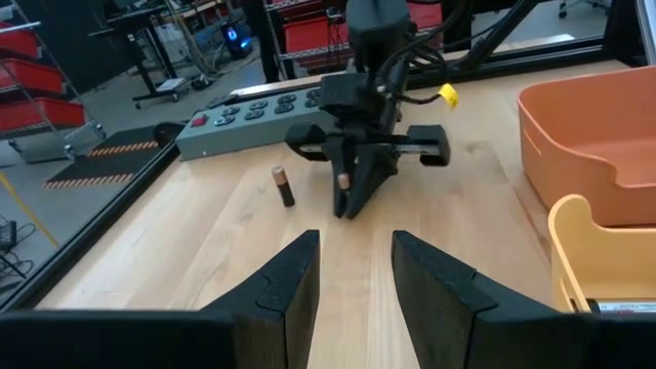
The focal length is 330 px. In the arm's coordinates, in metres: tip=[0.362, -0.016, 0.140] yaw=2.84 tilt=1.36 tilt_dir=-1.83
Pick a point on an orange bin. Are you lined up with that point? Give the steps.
Orange bin: pixel (586, 114)
Spot straight below the gripper: below the image
Gap right in the image ~ 0.241 m
Gap up in the image ~ 0.249 m
Image right, in the arm's axes = (cos(yaw), sin(yaw)) = (cos(2.84), sin(2.84)) = (-0.955, 0.297)
Image up, in the arm's axes = (-sin(yaw), cos(yaw)) = (-0.297, -0.955)
Move = gap right * image right + gap up * image up = 0.241 * (-0.955, 0.297) + 0.249 * (-0.297, -0.955) = (-0.304, -0.166) m
Goal = tip + move = (0.362, -0.016) + (-0.304, -0.166) = (0.058, -0.182) m
Distance to move = sqrt((-0.304)**2 + (-0.166)**2) = 0.346 m
Lined up (within 0.02 m)? 0.346 >= 0.02, so no
